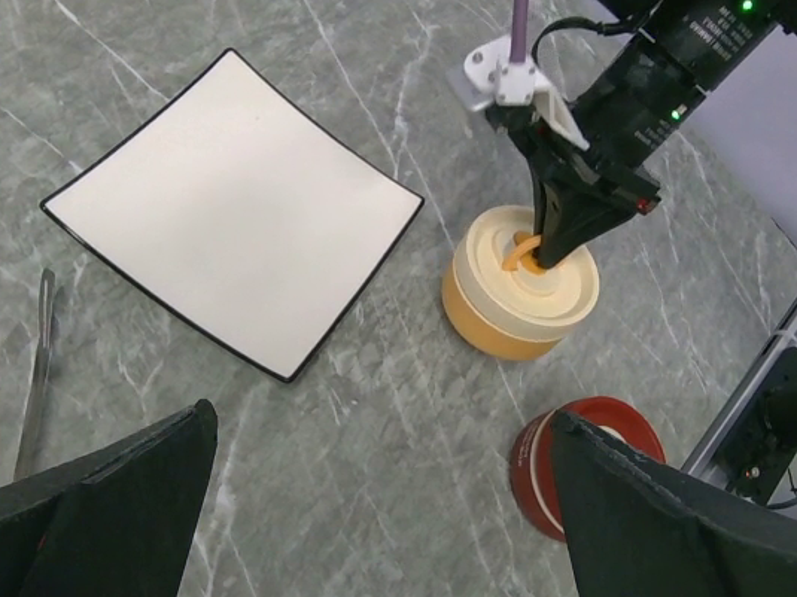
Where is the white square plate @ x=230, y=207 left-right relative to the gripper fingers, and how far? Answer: Left by 137 mm
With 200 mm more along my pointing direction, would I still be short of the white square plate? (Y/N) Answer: Y
